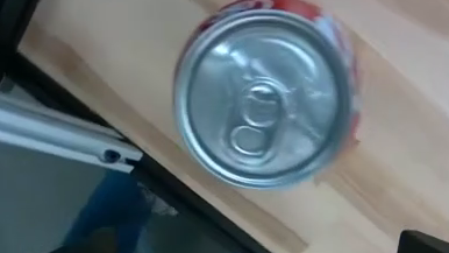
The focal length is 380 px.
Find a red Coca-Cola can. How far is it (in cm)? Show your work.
Position in the image: (269, 104)
Edges: (175, 98), (356, 85)
Size in pixels = sqrt((356 - 175)^2 + (98 - 85)^2) = 181 px
Real size: about 6.1 cm
Distance = focal length * real size / size in pixels = 380 * 6.1 / 181 = 12.8 cm
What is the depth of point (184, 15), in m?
0.231
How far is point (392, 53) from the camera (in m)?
0.215
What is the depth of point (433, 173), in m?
0.234
